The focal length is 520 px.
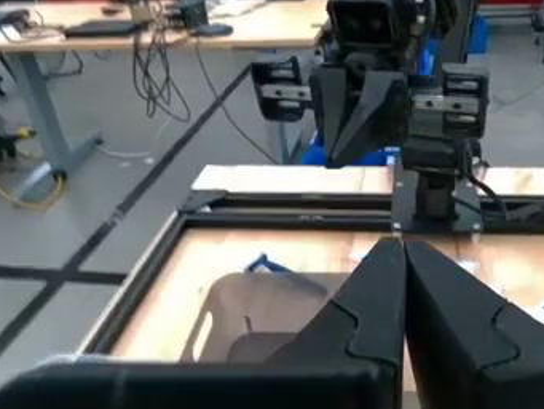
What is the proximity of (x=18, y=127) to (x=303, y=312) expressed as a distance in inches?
121.89

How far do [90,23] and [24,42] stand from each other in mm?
245

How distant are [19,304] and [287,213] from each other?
158.8 centimetres

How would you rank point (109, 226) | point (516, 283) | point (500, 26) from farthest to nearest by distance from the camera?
point (500, 26) > point (109, 226) > point (516, 283)

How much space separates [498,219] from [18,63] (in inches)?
96.67

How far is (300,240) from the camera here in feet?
2.38

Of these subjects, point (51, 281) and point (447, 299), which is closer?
point (447, 299)

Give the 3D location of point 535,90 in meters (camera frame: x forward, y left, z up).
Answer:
(3.031, -1.672, 0.723)

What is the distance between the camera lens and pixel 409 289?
85mm

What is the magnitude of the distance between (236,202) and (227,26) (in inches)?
53.48

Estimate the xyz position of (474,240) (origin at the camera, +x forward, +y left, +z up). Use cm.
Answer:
(66.1, -27.1, -4.9)

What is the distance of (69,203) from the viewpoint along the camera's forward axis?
101.77 inches

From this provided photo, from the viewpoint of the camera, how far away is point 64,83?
158.84 inches

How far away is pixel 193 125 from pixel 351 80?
2878mm

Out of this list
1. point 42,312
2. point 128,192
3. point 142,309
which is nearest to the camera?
point 142,309

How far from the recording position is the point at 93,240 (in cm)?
230.3

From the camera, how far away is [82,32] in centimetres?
210.4

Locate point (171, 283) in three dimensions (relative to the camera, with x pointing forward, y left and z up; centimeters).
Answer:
(68.7, 12.2, -9.9)

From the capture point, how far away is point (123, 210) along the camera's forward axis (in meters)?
2.47

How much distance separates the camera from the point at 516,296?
1.881ft

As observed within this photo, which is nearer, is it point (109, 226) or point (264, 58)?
point (264, 58)

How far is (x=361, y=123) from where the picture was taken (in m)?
0.33
